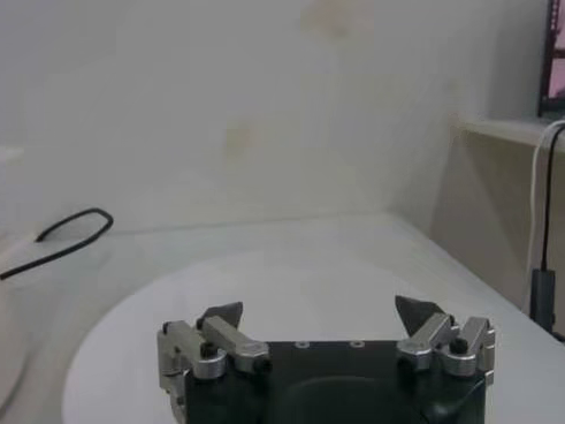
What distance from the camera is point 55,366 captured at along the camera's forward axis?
343 millimetres

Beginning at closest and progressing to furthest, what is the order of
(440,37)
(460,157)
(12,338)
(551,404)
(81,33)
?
(551,404) < (12,338) < (81,33) < (440,37) < (460,157)

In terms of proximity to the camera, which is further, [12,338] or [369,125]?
[369,125]

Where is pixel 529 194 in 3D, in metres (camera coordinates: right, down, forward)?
(0.498, -0.036, 0.731)

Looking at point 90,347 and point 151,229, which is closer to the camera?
point 90,347

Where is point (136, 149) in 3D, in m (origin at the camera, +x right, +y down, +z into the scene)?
(-0.224, -0.096, 0.596)

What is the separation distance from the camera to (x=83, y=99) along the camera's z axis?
564mm

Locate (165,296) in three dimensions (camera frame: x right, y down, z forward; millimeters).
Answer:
(-124, 90, 409)

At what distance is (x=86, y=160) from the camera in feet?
1.94

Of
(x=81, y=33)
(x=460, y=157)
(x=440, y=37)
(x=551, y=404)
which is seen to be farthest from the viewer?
(x=460, y=157)

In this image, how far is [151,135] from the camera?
23.36 inches

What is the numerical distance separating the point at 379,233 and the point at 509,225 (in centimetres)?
34.4

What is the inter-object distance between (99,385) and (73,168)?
0.40 m

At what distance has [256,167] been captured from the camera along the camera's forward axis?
63.2 cm

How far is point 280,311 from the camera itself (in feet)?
1.30

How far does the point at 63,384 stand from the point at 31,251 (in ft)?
1.08

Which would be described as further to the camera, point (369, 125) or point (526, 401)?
point (369, 125)

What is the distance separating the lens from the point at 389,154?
26.07 inches

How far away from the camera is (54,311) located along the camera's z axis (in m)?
0.43

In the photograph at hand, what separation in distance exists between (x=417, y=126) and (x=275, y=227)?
30.4 centimetres

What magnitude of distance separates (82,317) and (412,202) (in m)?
0.55

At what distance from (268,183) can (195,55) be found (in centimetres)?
22.4

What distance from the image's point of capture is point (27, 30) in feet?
1.74
